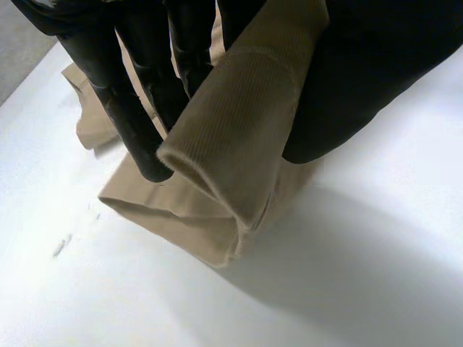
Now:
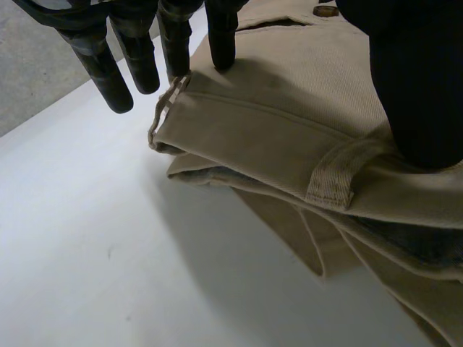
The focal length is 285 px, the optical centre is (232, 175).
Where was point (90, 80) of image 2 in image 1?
[48, 54]
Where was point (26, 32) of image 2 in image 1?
out of view
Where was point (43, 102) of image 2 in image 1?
[13, 82]
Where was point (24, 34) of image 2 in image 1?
out of view
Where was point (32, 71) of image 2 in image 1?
out of view
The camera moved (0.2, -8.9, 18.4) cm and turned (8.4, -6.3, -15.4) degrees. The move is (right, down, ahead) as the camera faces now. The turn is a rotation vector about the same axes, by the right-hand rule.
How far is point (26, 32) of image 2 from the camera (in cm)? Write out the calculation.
Same point in image 1: out of view, so can't triangulate
Estimated depth ≈ 49.8 cm
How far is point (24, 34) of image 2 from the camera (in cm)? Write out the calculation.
Same point in image 1: out of view, so can't triangulate
Estimated depth ≈ 49.8 cm
